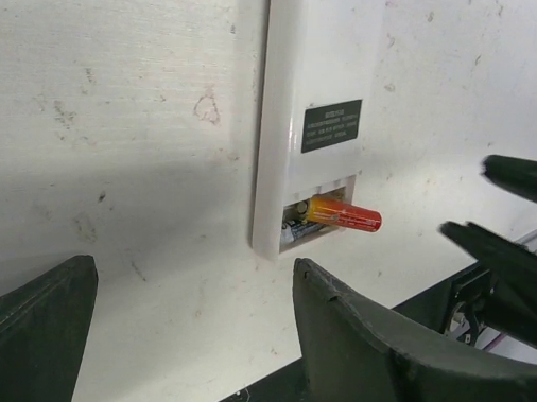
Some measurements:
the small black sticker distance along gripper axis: 6.3 centimetres
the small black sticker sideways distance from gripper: 5.3 centimetres to the right
